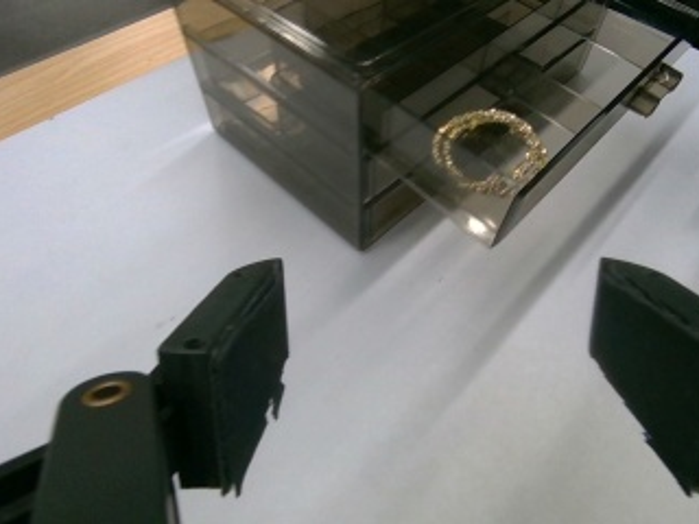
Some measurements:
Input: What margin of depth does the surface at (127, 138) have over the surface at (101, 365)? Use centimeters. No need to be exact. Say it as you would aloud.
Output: Eight centimetres.
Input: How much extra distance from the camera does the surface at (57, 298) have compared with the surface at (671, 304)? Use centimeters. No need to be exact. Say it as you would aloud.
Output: Seventeen centimetres.
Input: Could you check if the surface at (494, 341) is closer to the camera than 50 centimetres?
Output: Yep.
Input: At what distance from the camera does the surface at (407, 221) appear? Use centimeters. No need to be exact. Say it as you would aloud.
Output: Twenty-seven centimetres.
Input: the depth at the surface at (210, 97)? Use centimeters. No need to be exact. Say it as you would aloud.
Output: Twenty-seven centimetres.
